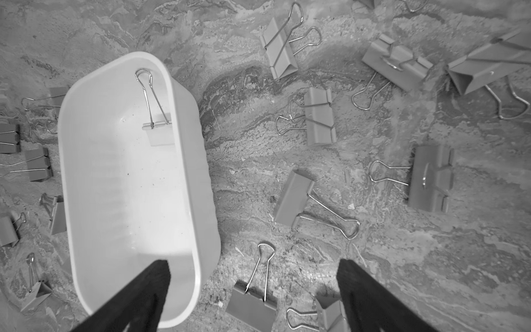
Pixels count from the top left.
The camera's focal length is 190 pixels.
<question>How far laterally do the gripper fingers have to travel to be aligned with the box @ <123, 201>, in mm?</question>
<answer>Left by 180 mm.</answer>
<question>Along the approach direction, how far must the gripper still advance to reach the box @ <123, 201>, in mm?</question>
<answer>Approximately 141 mm.</answer>
